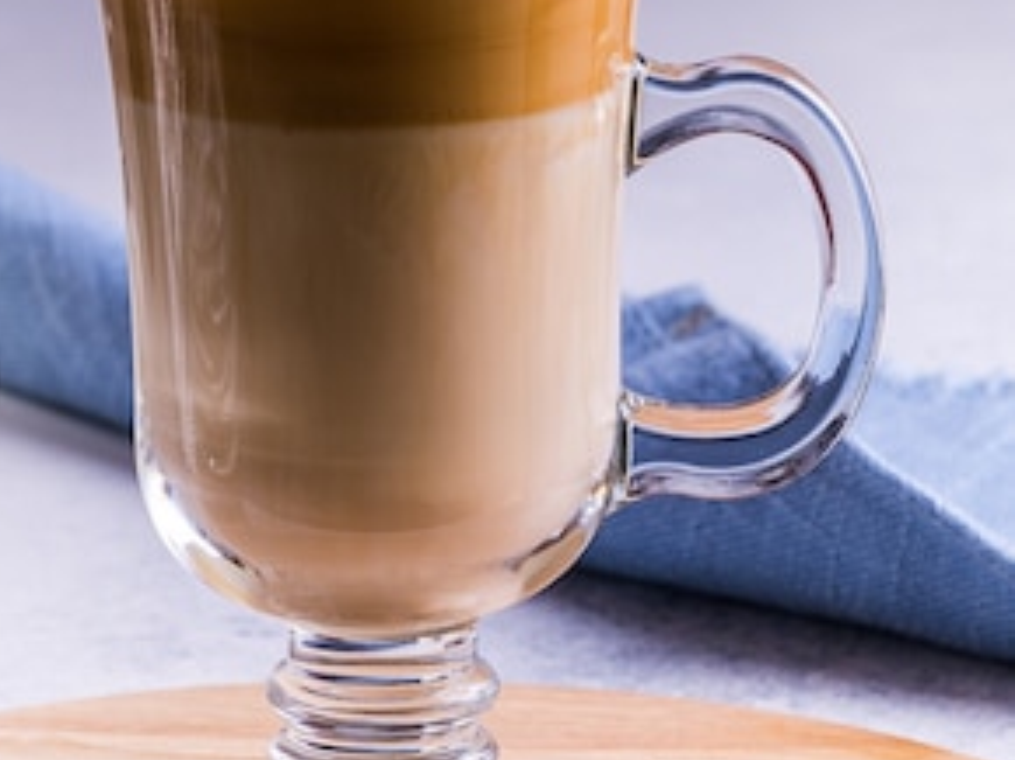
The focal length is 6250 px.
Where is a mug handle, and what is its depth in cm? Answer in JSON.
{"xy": [841, 309], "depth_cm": 84.1}
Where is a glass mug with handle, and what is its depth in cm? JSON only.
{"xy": [411, 330], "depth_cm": 80.7}
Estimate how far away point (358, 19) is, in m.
0.791
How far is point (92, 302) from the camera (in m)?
1.078
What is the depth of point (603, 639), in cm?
96.7
